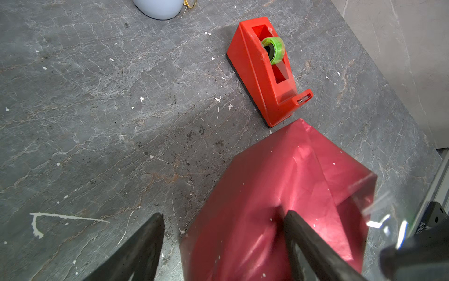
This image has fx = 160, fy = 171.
claw tip to the green roll located at 273,45 distance:
232 mm.
gripper line to the red tape dispenser located at 256,54, vertical (wrist cam):
81 mm up.
TCP advance needed to reach the red tape dispenser located at 256,54:
198 mm.
lateral gap from the gripper to the red tape dispenser located at 256,54:
52 mm right.
